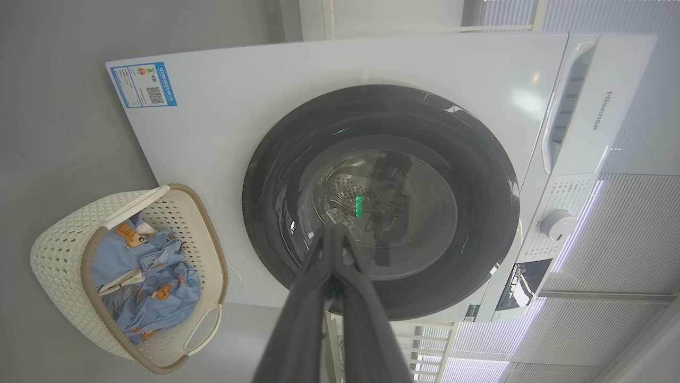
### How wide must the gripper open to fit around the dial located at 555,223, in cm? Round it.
5 centimeters.

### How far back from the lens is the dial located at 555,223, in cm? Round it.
42 centimeters.

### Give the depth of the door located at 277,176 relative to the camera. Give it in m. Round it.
0.43 meters.

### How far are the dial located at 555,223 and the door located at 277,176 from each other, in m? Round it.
0.47 meters.

